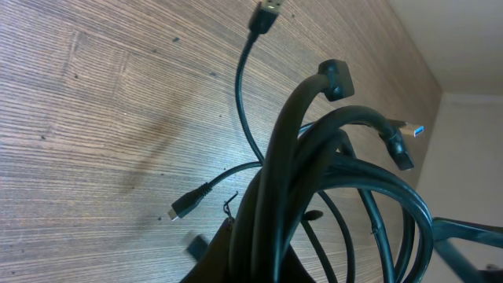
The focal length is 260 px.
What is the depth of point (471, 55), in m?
0.582
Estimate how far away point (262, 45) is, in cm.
30.9
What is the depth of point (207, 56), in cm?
26.6
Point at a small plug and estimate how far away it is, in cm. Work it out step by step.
Pixel: (185, 203)
Edge pixels: (169, 216), (209, 186)
Apparent size = sqrt((209 - 169)**2 + (216 - 186)**2) = 50 px
Real size ~ 5.3 cm
Distance from the camera = focal length * real size / apparent size = 260 * 5.3 / 50 = 27.6 cm
